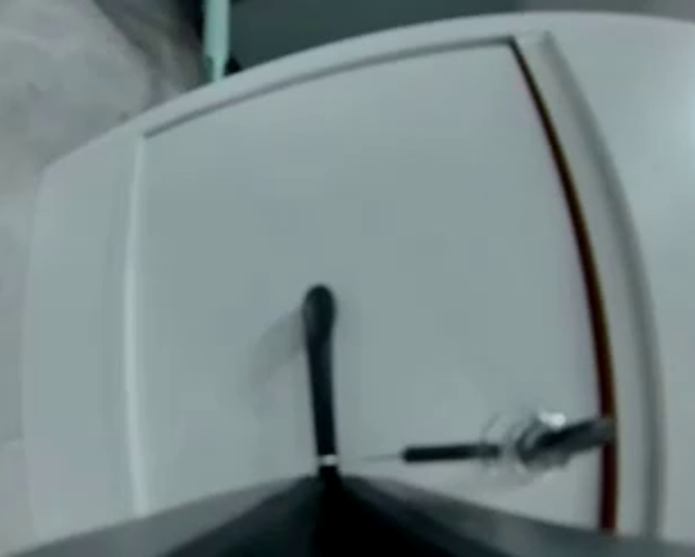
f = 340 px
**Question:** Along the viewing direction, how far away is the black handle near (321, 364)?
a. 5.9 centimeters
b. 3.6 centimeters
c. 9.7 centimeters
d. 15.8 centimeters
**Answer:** c

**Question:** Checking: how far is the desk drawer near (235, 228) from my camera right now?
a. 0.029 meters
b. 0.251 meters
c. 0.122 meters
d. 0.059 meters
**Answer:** c

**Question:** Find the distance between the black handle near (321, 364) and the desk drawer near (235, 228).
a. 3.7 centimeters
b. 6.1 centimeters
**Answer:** b

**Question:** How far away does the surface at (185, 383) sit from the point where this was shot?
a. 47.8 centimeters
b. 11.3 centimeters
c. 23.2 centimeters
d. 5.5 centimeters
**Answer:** b

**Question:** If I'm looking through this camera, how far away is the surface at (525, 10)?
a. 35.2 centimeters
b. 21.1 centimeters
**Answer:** a

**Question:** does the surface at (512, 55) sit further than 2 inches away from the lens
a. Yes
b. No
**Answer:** a

